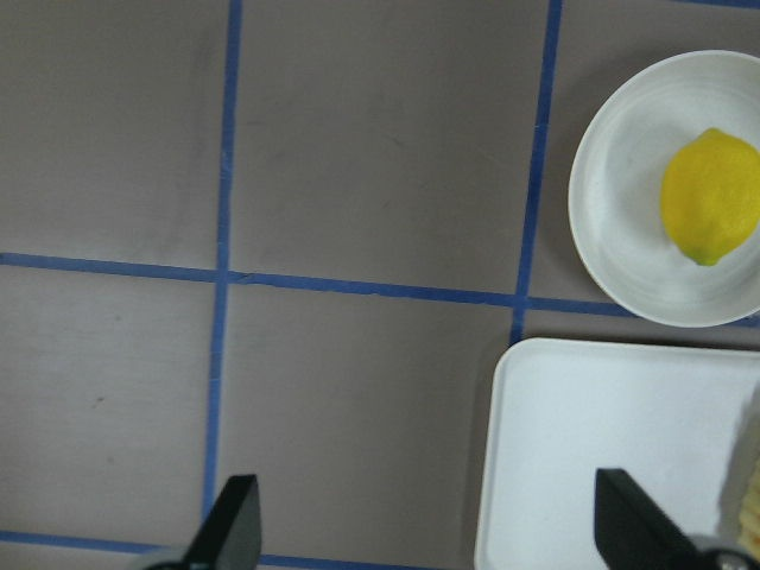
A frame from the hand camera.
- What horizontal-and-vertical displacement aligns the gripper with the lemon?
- Shift it 20.9 centimeters to the right and 10.4 centimeters up.
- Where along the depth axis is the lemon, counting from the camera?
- The depth is 37.3 centimeters.
